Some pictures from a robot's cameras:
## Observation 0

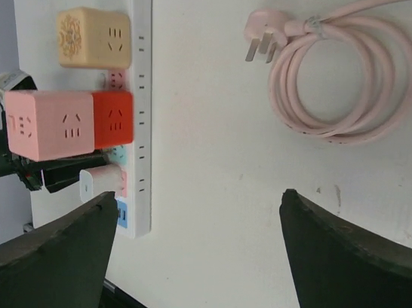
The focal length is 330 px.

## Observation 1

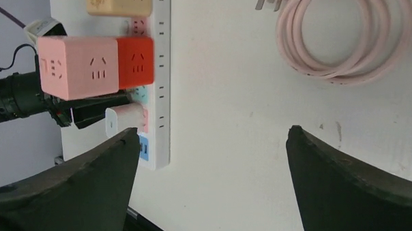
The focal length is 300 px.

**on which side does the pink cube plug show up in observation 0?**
left

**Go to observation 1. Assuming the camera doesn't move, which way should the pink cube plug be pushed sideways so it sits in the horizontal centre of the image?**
right

